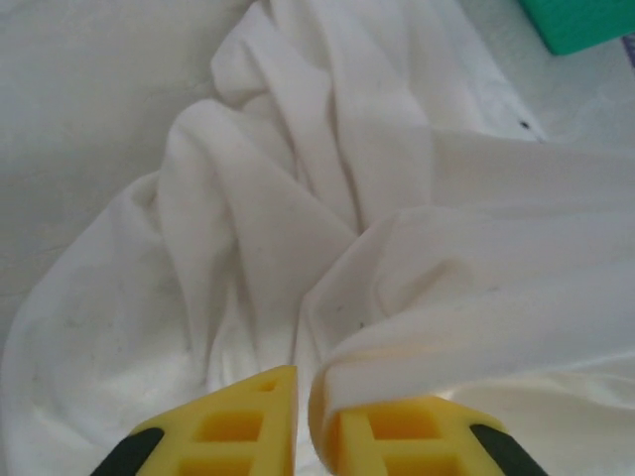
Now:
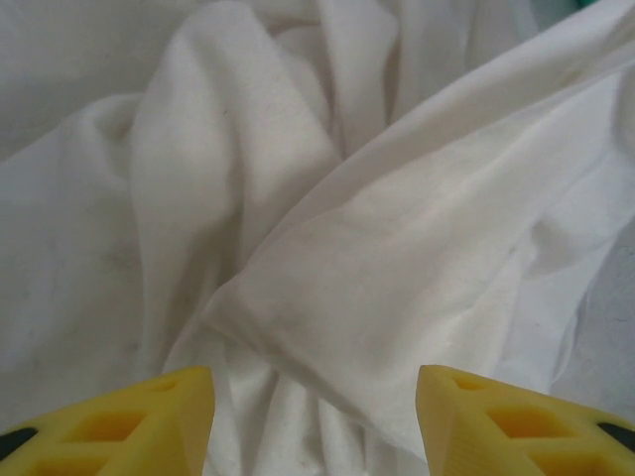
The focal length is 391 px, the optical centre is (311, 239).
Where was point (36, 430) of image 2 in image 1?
on the gripper
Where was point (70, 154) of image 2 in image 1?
[120, 225]
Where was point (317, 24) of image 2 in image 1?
[270, 91]
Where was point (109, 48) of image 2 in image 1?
[129, 140]
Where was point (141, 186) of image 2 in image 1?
[170, 238]
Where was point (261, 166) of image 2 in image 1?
[246, 206]
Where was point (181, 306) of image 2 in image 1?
[212, 313]
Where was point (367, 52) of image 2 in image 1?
[310, 103]
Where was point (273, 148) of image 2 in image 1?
[251, 192]
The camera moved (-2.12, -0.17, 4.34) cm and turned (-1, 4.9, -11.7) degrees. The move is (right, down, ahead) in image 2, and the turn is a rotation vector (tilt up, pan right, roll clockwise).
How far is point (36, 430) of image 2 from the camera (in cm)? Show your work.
Same point in image 1: it moves with the camera, so can't triangulate
Depth ≈ 6.4 cm
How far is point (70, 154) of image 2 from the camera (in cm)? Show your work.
Same point in image 1: (120, 225)
Lens distortion: small
Without the rotation = (120, 225) rotated by (1, -4.9, 11.7) degrees = (85, 174)
Disparity in y = 174 - 154 = 20 px
Pixels from centre = 174 - 239 = -65 px
Depth = (focal length * move down - pixels from centre * move ahead) / disparity = (391 * (-0.17) - (-65) * 4.34) / 20 = (-66.47 - (-282.1)) / 20 = 215.63 / 20 = 10.8 cm
